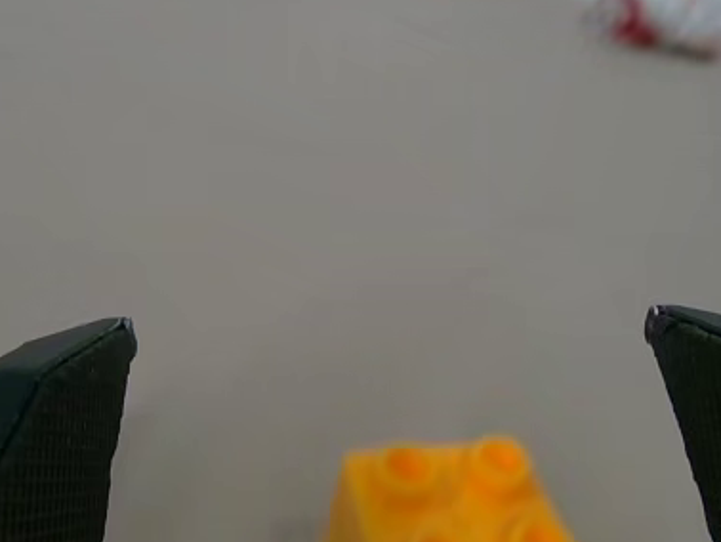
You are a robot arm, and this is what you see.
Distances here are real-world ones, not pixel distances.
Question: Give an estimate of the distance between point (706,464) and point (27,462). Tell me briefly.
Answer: Between point (706,464) and point (27,462), the distance is 7.5 centimetres.

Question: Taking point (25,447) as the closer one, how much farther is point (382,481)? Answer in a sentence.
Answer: Along the optical axis, point (382,481) lies beyond point (25,447) by 5.9 centimetres.

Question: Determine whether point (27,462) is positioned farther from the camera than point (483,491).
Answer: no

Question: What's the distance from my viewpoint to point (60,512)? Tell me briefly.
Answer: The depth of point (60,512) is 7.2 centimetres.

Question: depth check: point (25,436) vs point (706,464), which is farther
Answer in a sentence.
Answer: Comparing how far point (25,436) and point (706,464) are from the camera, the farther is point (706,464).

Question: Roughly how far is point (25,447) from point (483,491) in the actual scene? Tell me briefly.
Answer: From point (25,447) to point (483,491) it is 8.3 centimetres.

